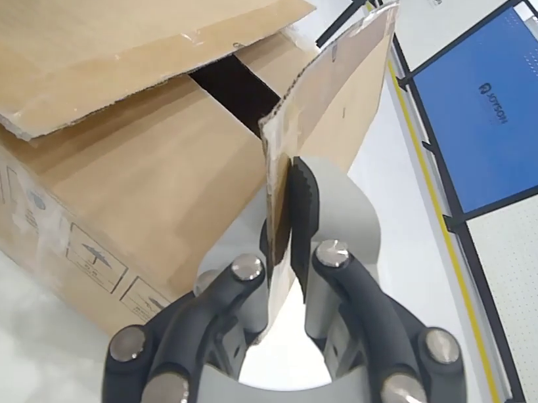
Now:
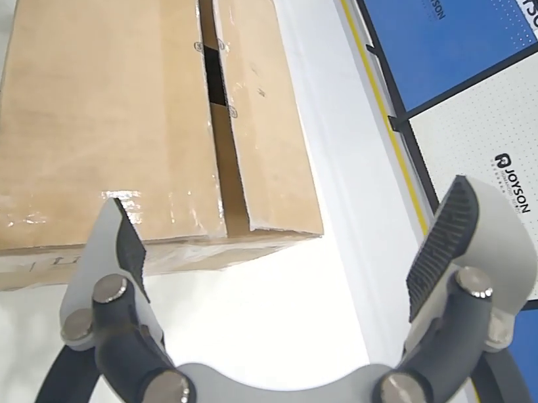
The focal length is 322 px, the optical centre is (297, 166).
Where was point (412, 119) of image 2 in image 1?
[470, 222]
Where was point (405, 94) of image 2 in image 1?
[462, 195]
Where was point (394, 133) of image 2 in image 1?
[449, 234]
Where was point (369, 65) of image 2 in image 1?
[424, 161]
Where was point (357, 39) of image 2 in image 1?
[413, 135]
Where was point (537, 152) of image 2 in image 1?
out of view
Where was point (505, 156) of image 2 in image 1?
out of view
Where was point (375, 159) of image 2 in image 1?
[426, 264]
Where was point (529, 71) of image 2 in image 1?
out of view
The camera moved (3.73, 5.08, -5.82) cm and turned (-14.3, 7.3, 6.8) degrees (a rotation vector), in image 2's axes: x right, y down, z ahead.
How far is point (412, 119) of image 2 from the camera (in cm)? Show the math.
In image 1: (470, 222)
Lens distortion: small
With the camera's turn undone = (470, 222) rotated by (14.3, -7.3, -6.8) degrees = (420, 123)
Parallax in x = 420 − 412 = 8 px, too small to triangulate
Depth ≈ 250.0 cm
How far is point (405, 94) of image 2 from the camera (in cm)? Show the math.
In image 1: (462, 195)
Lens distortion: small
With the camera's turn undone = (462, 195) rotated by (14.3, -7.3, -6.8) degrees = (413, 98)
Parallax in x = 413 − 405 = 8 px, too small to triangulate
Depth ≈ 252.9 cm
